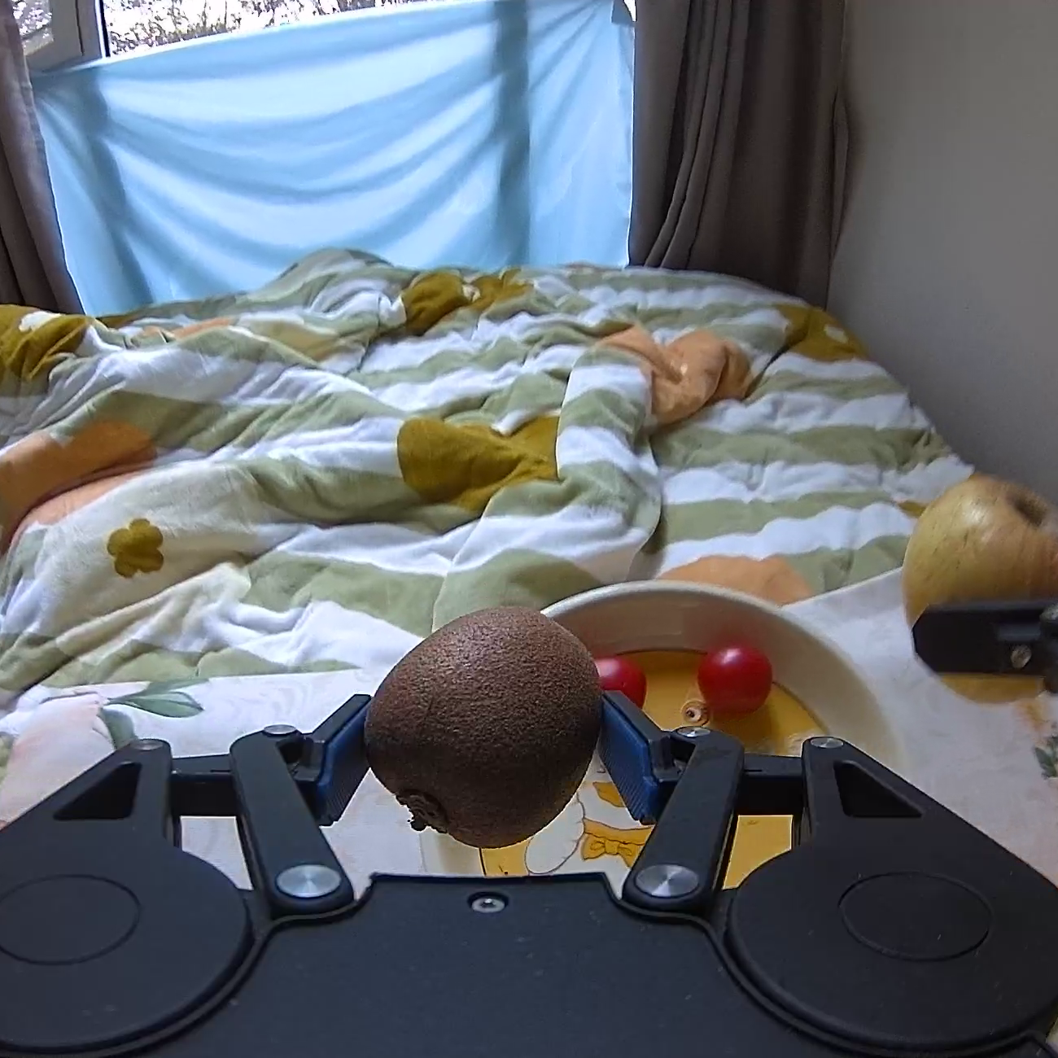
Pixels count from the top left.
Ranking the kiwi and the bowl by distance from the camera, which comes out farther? That would be the bowl.
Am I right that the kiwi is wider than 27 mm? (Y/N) Y
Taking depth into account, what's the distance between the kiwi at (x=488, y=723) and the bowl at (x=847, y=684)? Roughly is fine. Estimated: 193 mm.
